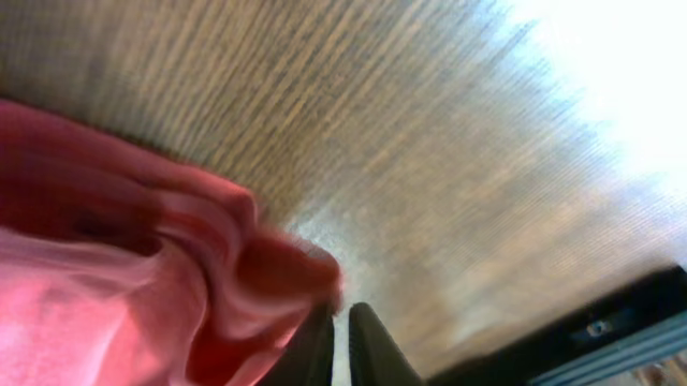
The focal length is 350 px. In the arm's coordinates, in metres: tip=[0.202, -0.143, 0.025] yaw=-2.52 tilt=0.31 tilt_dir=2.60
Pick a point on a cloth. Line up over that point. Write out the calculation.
Cloth: at (161, 294)
Going straight down, the gripper lands at: (327, 225)
Offset right in the image ~ -0.058 m
Offset up in the image ~ -0.016 m
Image right, in the arm's axes = (cos(yaw), sin(yaw)) = (cos(-2.52), sin(-2.52)) = (-0.813, -0.582)
Image up, in the arm's axes = (-sin(yaw), cos(yaw)) = (0.582, -0.813)
Move = offset right * image right + offset up * image up = -0.058 * (-0.813, -0.582) + (-0.016) * (0.582, -0.813) = (0.038, 0.047) m
Goal = tip + move = (0.202, -0.143) + (0.038, 0.047) = (0.240, -0.096) m
Length of the move = sqrt(0.038**2 + 0.047**2) = 0.060 m
Lined up before the move (within 0.02 m)? 0.060 >= 0.02, so no
